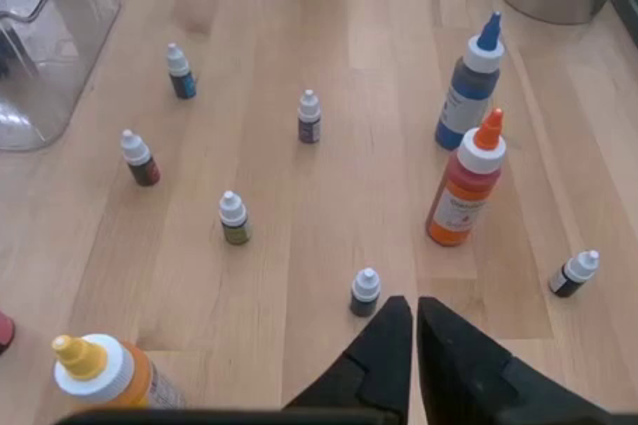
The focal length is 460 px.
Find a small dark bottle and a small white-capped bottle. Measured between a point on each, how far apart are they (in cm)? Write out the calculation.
Small dark bottle: pixel (142, 163), depth: about 33.9 cm
Small white-capped bottle: pixel (234, 218), depth: about 31.2 cm
Gap in the image plane: about 8.8 cm
Depth gap = 33.9 - 31.2 = 2.7 cm
Distance = sqrt(gap in the image plane^2 + depth gap^2) = sqrt(8.8^2 + 2.7^2) = 9.2 cm
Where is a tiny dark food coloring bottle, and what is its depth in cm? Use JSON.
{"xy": [578, 271], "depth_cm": 31.3}
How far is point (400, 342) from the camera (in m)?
0.081
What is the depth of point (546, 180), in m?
0.400
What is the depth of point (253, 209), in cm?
35.5
